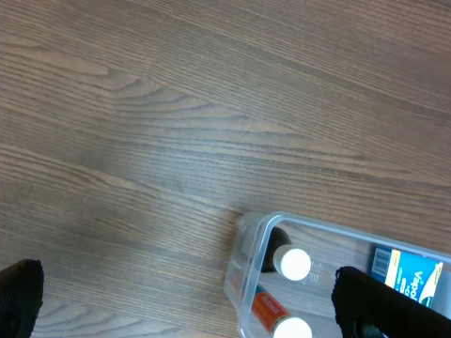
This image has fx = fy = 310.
I want to know the distance between the gripper fingertips and the white cap near [291, 258]. -> approx 215 mm
How far is it, along the gripper's heading, from the fingertips to the container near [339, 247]? -> I'd say 258 mm.
Would a move to the left bring the gripper in line with the blue lozenge box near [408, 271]? -> No
Please say whether the container lies to the right of the robot's hand. -> Yes
The blue lozenge box — how far ahead of the fingertips along the approach axis? -> 224 mm or so.
